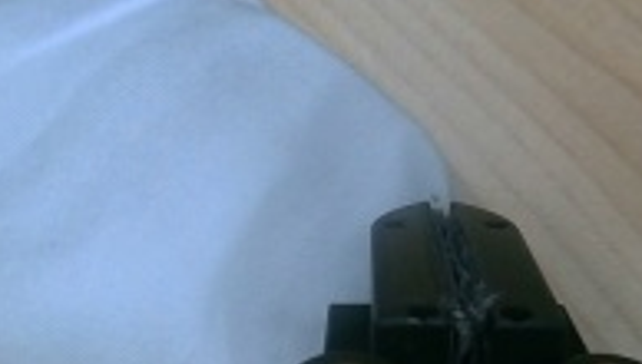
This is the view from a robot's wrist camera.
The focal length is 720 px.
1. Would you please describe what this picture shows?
A pale, bluish-white piece of fabric lies on a light wood-grain surface, with a black two-fingered gripper at the lower right.
2. From the camera, how far is point (130, 349)? A rough figure will do. Don't use digits.
Thirteen centimetres.
3. For this image, determine the depth of point (186, 38). A rough figure will do. Don't use digits.
Sixteen centimetres.
4. does the point at (77, 170) exceed 7 centimetres in distance from the camera
(yes/no)
Yes.
5. How far is point (193, 292) from me, looking through this camera? A rough figure will do. Don't use digits.
Thirteen centimetres.
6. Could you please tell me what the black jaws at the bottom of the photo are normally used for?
Gripping and holding objects
